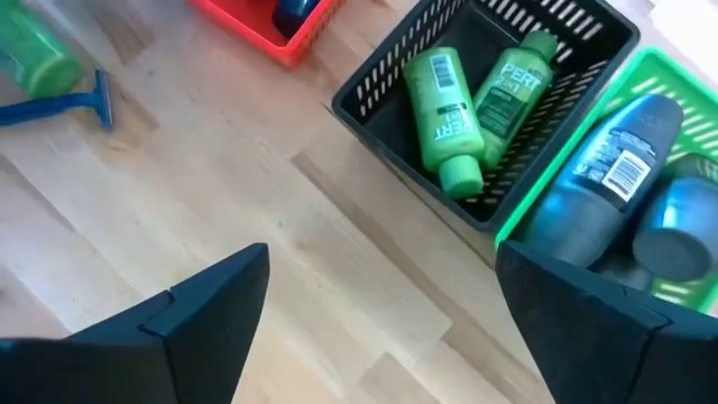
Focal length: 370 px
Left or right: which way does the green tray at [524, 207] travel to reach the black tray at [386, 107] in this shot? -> Left
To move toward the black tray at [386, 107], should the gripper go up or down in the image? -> Up
